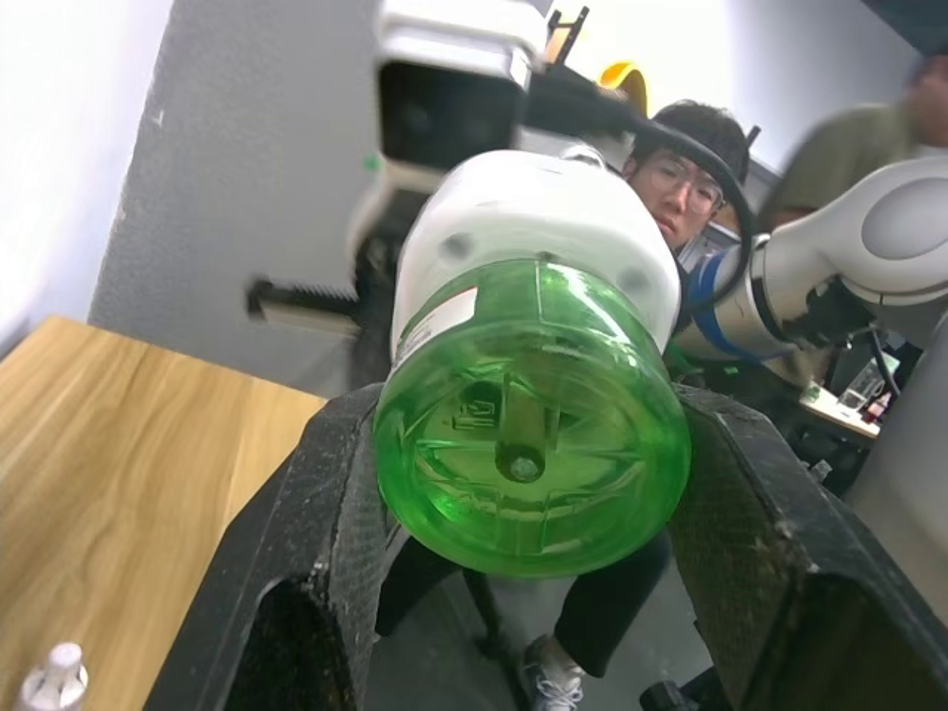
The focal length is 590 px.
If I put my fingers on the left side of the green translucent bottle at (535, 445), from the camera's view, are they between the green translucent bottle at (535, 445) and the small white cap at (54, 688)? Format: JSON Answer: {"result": "yes"}
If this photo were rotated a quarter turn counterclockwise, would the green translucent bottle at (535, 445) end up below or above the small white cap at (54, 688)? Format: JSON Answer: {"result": "above"}
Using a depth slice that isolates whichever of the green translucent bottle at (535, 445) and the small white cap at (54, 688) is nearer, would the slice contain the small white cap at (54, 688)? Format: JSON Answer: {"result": "no"}
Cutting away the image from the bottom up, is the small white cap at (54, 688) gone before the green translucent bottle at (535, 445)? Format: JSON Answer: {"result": "yes"}
